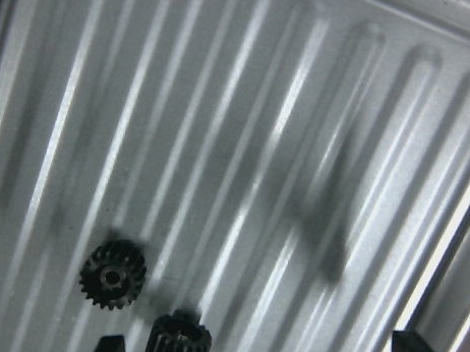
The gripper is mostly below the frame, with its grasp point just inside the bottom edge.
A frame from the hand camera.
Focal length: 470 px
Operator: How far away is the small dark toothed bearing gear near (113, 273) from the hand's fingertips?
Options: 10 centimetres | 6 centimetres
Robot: 6 centimetres
